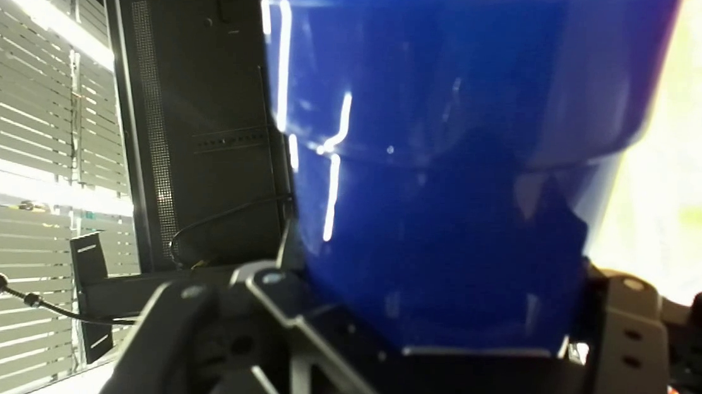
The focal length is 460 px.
Estimate how far from the lens the point at column 372, row 277 is. [cm] Reply in plain English.
Answer:
Measured from the camera, the point at column 372, row 277 is 10.8 centimeters away.
Find the distance between the point at column 149, row 370 and the camera. [cm] Reply in plain English.
Answer:
The camera sees the point at column 149, row 370 at a depth of 8.4 centimeters.
please estimate depth for the point at column 622, row 297
[cm] Reply in plain English.
Answer:
The camera depth at the point at column 622, row 297 is 11.4 centimeters.
How much is the distance from the point at column 535, row 46 to the point at column 622, row 297, in cm? Reply in plain English.
Answer:
Measured in 3D, the distance from the point at column 535, row 46 to the point at column 622, row 297 is 7.2 centimeters.
distance from camera to the point at column 348, row 87, in cm? Reply in plain English.
Answer:
From where the picture was taken, the point at column 348, row 87 is about 8.5 centimeters away.
Distance from camera to the point at column 449, row 120: does it exceed 10 centimeters? (Y/N)
Answer:
N.
Is the point at column 325, row 149 in front of the point at column 535, row 46, as seen from the camera? (Y/N)
Answer:
N.
